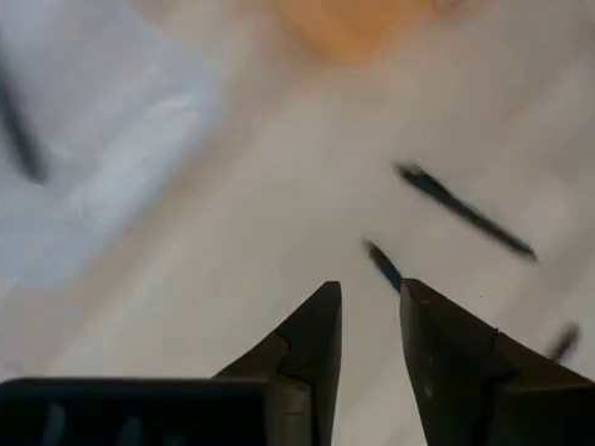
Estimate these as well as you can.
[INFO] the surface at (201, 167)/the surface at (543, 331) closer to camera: The surface at (201, 167).
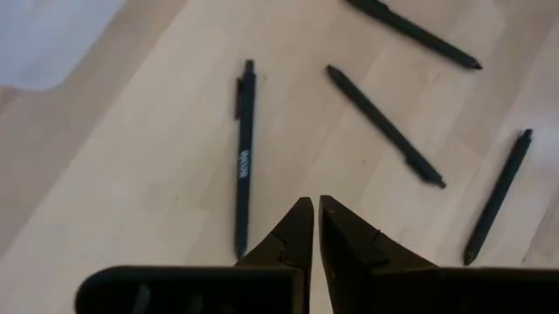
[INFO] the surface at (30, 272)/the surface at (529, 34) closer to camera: The surface at (30, 272).
